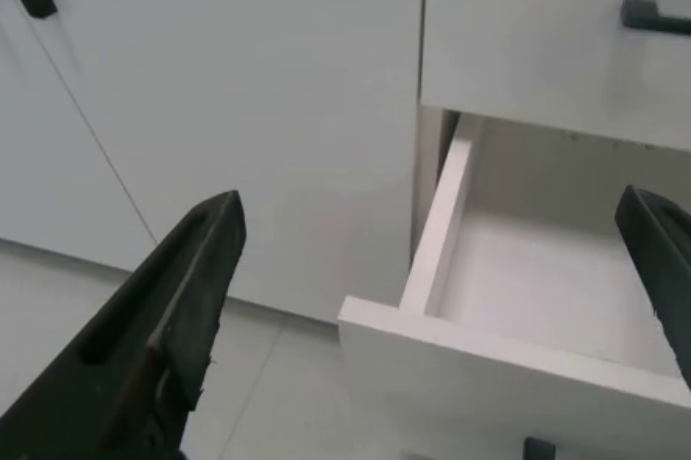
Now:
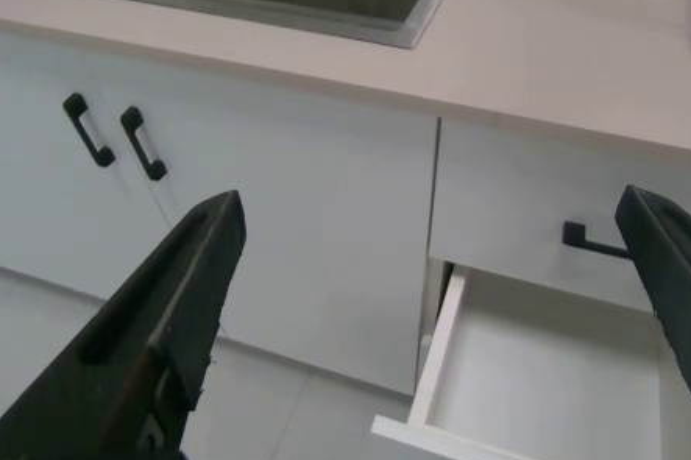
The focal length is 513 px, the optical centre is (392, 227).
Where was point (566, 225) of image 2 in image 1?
[628, 3]
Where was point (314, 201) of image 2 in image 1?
[255, 21]
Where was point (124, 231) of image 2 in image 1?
[25, 125]
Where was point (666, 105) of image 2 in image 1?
out of view
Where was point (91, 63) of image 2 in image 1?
out of view
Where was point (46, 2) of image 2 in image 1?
out of view
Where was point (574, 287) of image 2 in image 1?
[631, 127]
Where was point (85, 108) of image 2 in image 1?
out of view
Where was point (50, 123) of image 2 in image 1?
out of view
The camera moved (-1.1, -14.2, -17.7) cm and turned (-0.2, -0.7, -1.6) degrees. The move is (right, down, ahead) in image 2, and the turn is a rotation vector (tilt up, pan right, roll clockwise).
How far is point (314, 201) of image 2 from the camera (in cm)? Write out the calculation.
Match in image 1: (255, 21)
Lens distortion: small
Without the rotation = (255, 21) rotated by (0.2, 0.7, 1.6) degrees = (267, 16)
Parallax in y = 16 - 201 = -185 px
Pixels from centre = 16 - 227 = -211 px
Depth = (focal length × move down - pixels from centre × move ahead) / parallax = (513 × (-14.2) - (-211) × (-17.7)) / (-185) = (-7284.6 - 3734.7) / (-185) = -11019.3 / (-185) = 59.6 cm
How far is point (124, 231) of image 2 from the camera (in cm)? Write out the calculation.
Match in image 1: (25, 125)
Lens distortion: small
Without the rotation = (25, 125) rotated by (0.2, 0.7, 1.6) degrees = (37, 114)
Parallax in y = 114 - 231 = -117 px
Pixels from centre = 114 - 227 = -113 px
Depth = (focal length × move down - pixels from centre × move ahead) / parallax = (513 × (-14.2) - (-113) × (-17.7)) / (-117) = (-7284.6 - 2000.1) / (-117) = -9284.7 / (-117) = 79.4 cm
